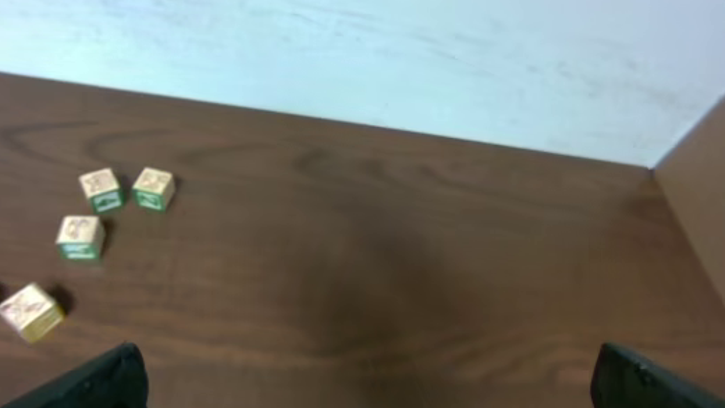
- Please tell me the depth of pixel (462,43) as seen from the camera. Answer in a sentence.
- From the viewpoint of this photo, pixel (462,43) is 54.8 centimeters away.
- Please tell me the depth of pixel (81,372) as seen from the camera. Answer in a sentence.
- From the viewpoint of this photo, pixel (81,372) is 7.8 centimeters away.
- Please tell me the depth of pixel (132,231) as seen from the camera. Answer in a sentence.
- From the viewpoint of this photo, pixel (132,231) is 46.2 centimeters away.
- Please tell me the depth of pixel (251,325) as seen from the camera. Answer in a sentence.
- From the viewpoint of this photo, pixel (251,325) is 42.7 centimeters away.
